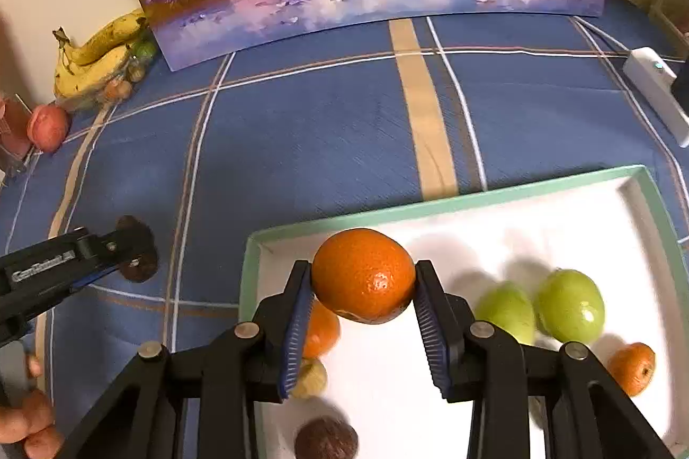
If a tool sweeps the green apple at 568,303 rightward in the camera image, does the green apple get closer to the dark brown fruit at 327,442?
No.

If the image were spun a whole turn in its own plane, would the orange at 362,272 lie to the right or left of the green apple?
Left.

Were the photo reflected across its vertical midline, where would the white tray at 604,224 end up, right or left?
Left.

